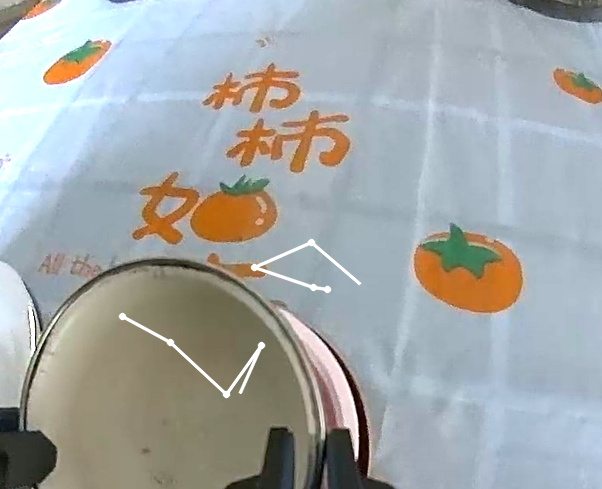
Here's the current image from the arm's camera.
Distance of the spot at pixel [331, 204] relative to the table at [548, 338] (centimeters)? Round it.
About 15 centimetres.

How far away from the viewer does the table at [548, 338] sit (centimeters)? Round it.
About 23 centimetres.

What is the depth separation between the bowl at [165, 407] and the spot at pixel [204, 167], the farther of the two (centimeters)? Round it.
About 17 centimetres.

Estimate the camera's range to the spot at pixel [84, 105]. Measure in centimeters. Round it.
About 42 centimetres.

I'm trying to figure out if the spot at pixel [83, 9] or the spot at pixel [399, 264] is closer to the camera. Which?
The spot at pixel [399, 264].

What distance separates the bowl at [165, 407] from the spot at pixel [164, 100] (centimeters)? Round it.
About 30 centimetres.

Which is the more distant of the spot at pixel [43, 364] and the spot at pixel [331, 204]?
The spot at pixel [331, 204].

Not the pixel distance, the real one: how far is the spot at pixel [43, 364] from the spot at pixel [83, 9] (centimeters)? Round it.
About 65 centimetres.

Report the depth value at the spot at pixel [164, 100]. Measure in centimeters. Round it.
About 39 centimetres.

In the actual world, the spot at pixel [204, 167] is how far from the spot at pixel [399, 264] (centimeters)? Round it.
About 16 centimetres.

